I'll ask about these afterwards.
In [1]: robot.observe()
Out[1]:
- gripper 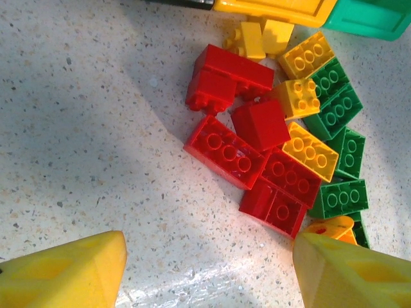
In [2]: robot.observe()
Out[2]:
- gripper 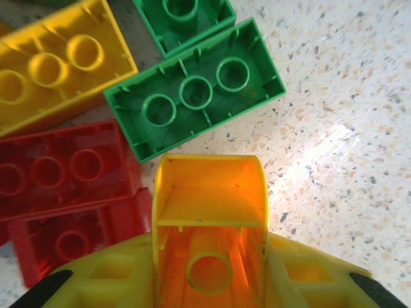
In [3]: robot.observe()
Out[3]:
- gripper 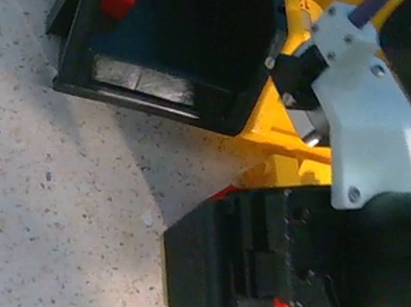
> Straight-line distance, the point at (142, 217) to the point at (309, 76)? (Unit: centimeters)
About 13.3 centimeters
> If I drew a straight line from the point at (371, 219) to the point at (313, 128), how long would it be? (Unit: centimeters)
About 4.6 centimeters
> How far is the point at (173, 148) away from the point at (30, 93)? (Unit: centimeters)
About 9.6 centimeters
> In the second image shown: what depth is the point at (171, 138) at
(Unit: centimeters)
About 11.2 centimeters
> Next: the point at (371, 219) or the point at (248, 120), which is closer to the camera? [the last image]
The point at (371, 219)
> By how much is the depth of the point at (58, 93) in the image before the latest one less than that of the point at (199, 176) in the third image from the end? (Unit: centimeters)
11.6 centimeters
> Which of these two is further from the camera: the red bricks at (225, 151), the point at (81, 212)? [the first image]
The red bricks at (225, 151)
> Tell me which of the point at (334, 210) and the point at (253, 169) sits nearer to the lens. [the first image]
The point at (253, 169)
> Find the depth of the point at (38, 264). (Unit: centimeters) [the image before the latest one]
About 10.1 centimeters
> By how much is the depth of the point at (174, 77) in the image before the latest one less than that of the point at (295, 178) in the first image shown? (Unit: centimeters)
11.7 centimeters
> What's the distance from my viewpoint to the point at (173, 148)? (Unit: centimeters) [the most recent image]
About 35.2 centimeters
